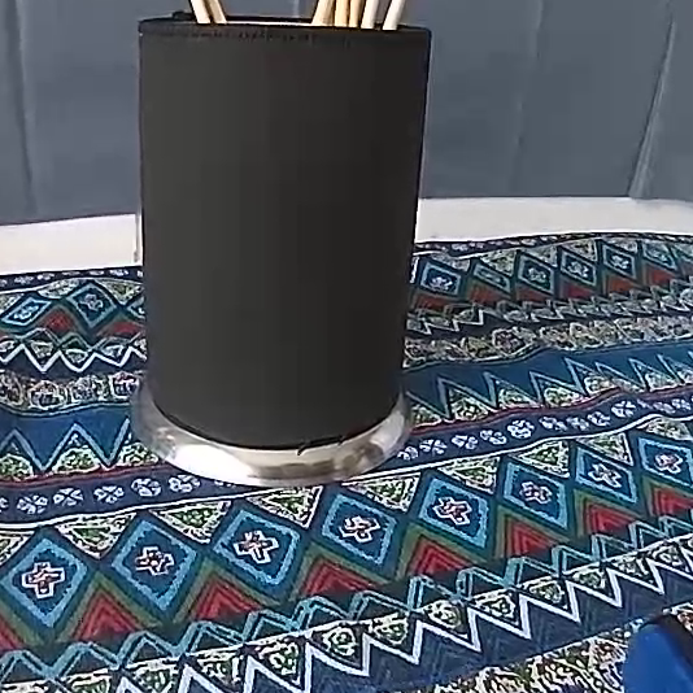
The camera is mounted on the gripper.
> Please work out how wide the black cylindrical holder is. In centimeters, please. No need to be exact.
Roughly 10cm.
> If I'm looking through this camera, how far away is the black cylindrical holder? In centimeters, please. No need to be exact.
Roughly 25cm.
